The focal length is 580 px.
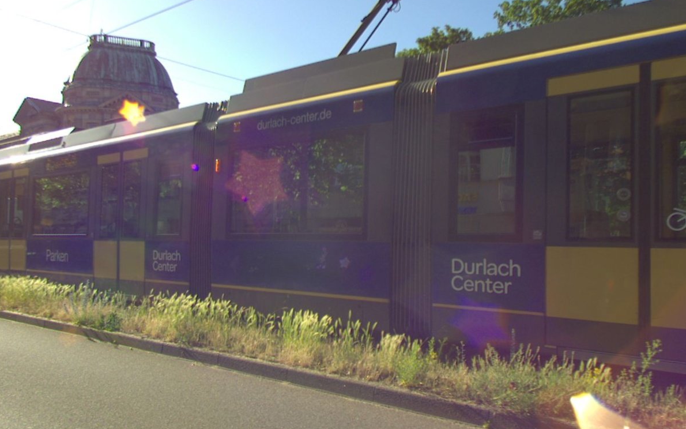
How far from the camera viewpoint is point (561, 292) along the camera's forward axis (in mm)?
5207

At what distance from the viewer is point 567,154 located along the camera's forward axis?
17.2 feet

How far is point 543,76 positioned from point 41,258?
969 cm

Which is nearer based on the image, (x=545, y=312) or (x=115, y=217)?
(x=545, y=312)

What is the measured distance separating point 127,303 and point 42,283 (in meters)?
2.25

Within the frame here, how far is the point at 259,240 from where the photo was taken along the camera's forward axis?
24.3 ft

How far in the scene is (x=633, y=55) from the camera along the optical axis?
5013 mm

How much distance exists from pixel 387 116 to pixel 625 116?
9.51ft

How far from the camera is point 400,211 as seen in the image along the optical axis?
6.18m

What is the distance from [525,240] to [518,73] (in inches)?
59.4

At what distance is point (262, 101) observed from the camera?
755 cm

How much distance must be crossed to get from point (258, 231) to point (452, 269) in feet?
8.78

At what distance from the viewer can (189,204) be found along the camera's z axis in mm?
8257

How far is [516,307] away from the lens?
541cm

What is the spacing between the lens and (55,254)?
1061 centimetres

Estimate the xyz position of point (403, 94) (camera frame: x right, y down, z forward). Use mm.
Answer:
(636, -1239, 6238)

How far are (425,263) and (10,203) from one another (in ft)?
32.8

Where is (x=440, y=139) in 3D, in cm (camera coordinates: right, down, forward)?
(98, -75, 600)

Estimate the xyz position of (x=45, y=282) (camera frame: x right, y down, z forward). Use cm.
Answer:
(-521, 116, 964)

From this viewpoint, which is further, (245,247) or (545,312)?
(245,247)

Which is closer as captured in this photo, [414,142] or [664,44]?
[664,44]

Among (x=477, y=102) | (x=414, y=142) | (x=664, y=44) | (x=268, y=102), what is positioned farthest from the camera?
(x=268, y=102)

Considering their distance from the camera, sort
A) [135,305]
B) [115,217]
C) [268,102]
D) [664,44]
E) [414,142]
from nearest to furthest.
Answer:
[664,44] < [414,142] < [268,102] < [135,305] < [115,217]
